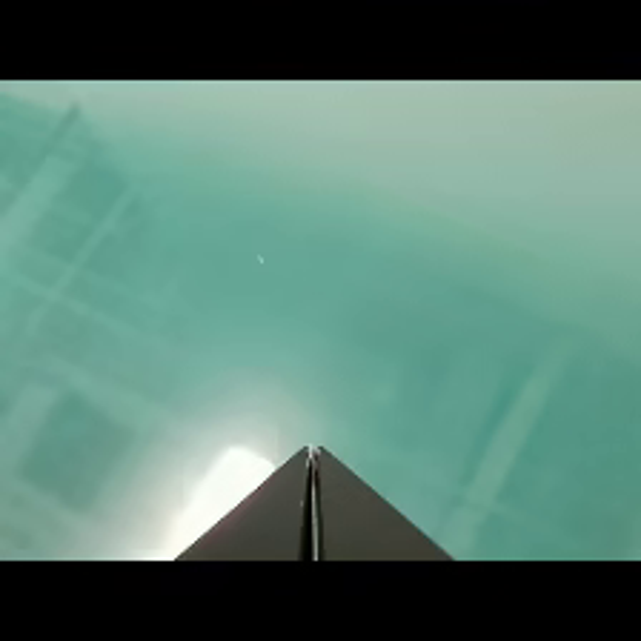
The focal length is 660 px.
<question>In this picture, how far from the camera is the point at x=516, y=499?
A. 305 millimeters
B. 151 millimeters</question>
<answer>A</answer>
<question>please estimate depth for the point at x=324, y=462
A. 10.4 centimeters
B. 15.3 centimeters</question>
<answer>B</answer>
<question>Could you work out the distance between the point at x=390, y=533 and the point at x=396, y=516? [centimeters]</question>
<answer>0.9 centimeters</answer>
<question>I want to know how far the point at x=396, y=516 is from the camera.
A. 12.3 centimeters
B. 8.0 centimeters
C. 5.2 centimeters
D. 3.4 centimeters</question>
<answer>A</answer>
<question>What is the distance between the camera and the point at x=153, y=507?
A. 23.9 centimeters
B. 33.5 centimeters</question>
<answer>B</answer>
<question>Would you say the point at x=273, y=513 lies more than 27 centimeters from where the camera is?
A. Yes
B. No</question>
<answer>B</answer>
